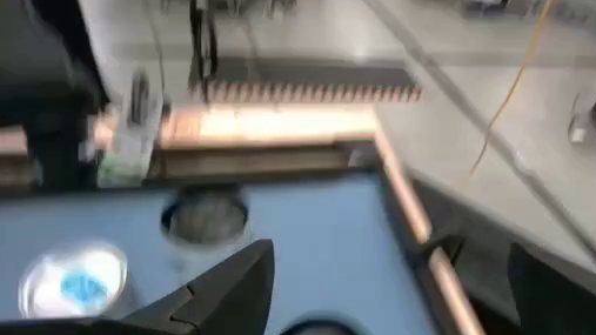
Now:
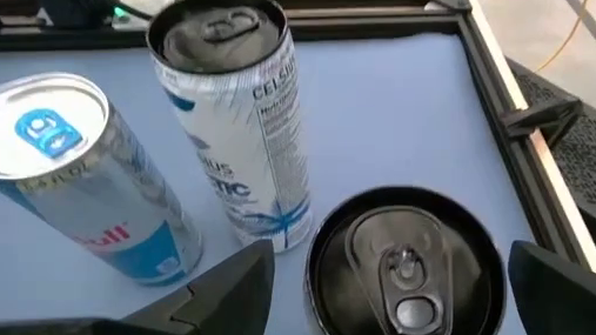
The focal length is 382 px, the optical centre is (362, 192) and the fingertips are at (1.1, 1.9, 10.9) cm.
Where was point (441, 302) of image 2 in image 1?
out of view
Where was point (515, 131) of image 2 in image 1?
[420, 257]
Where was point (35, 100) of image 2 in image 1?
[73, 263]
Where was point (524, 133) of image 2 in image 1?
[427, 259]
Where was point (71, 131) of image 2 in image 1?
[98, 287]
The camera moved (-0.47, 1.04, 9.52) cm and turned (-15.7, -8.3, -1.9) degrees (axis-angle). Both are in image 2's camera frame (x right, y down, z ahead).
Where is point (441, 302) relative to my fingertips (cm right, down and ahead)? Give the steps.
Match in image 1: out of view, so can't triangulate
Estimated depth: about 10.3 cm
Right of the camera = (x - centre x) * depth / focal length = (441 - 362) * 10.3 / 382 = 2.1 cm
Down from the camera = (y - centre y) * depth / focal length = (302 - 192) * 10.3 / 382 = 3.0 cm
From the fingertips = (right, down, depth) - fingertips = (2.1, 3.0, 10.3) - (1.1, 1.9, 10.9) = (1.0, 1.1, -0.6) cm
Between the fingers? yes
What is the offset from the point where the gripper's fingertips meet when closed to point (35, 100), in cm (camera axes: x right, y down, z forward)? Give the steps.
Match in image 1: (73, 263)
Lens distortion: small
Corrected for the turn = (73, 263) rotated by (15.7, 8.3, 1.9) degrees = (154, 148)
Disparity in x = 154 - 35 = 119 px
Pixels from centre = 154 - 362 = -208 px
Depth = (focal length * move right - pixels from centre * move ahead) / disparity = (382 * (-0.47) - (-208) * 9.52) / 119 = (-179.54 - (-1980.16)) / 119 = 1800.62 / 119 = 15.1 cm
Right of the camera: about -13.1 cm
Down from the camera: about -3.7 cm
From the fingertips = (right, down, depth) - fingertips = (-13.1, -3.7, 15.1) - (1.1, 1.9, 10.9) = (-14.2, -5.6, 4.2) cm
Between the fingers? no
